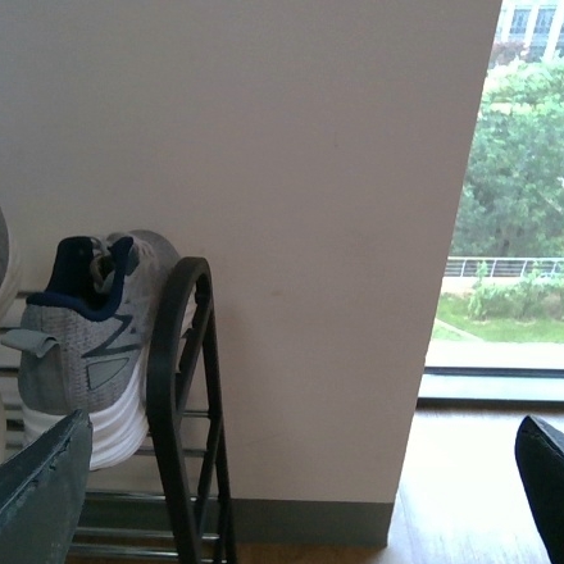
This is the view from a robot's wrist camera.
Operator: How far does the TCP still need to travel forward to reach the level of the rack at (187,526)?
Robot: ~15.1 centimetres.
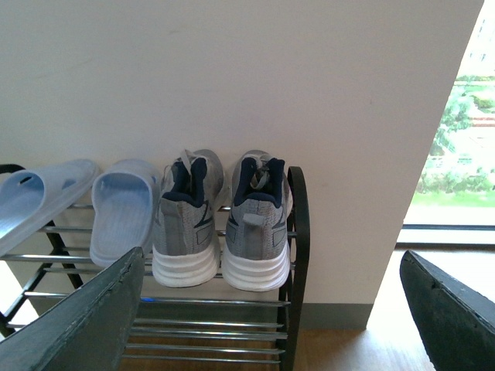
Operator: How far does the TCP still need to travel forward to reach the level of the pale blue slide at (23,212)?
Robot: ~25.4 centimetres.
